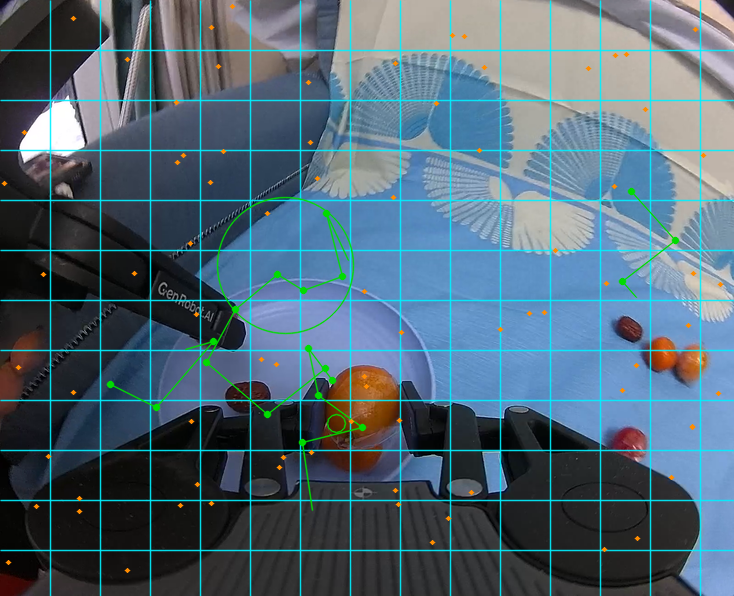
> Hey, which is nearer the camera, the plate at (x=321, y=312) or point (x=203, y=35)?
The plate at (x=321, y=312)
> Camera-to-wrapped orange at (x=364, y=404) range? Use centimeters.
12.4 cm
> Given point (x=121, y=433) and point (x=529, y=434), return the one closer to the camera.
Point (x=529, y=434)
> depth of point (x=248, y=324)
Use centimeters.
28.3 cm
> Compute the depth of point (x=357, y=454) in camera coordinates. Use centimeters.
18.9 cm
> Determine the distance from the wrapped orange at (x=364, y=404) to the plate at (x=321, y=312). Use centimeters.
17.9 cm
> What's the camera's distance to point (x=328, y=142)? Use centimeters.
50.5 cm
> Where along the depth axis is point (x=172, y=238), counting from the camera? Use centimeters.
29.8 cm
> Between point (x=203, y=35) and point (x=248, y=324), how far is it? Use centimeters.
86.9 cm
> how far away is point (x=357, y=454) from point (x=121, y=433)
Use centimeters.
18.4 cm
